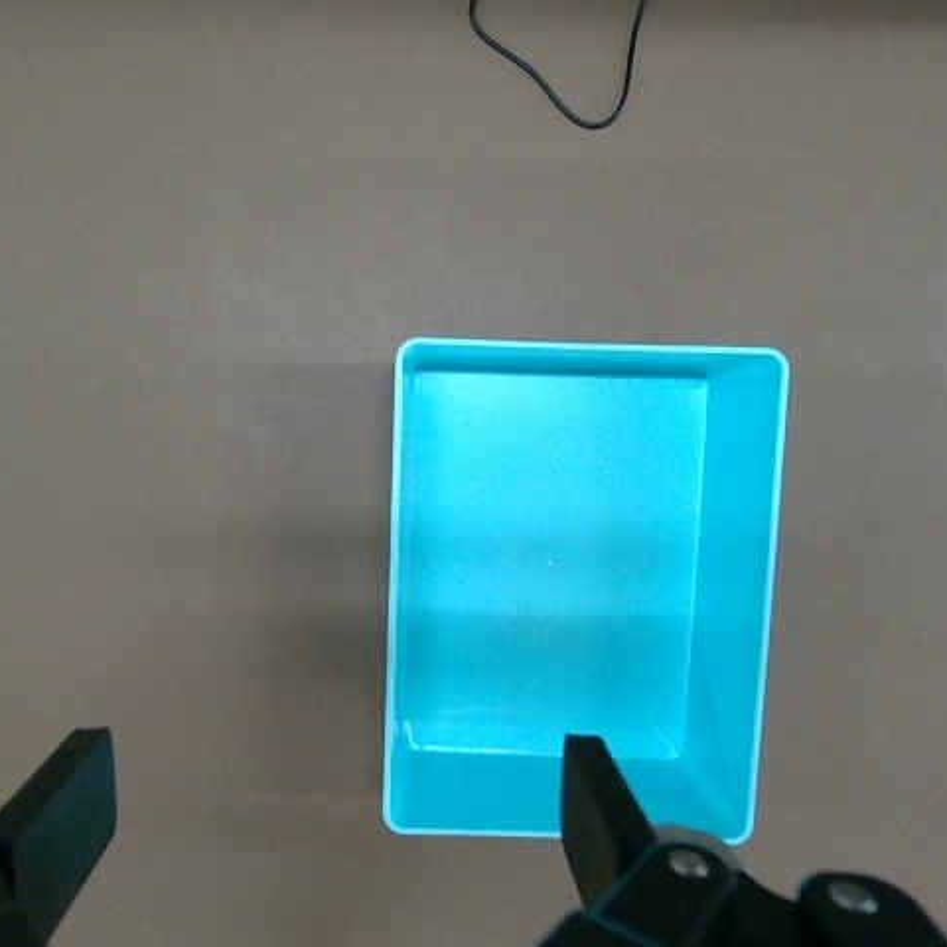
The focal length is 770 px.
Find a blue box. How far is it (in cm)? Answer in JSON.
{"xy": [584, 492], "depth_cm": 57.3}
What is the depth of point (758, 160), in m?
0.552
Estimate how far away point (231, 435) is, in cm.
57.5
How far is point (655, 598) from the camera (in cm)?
57.8
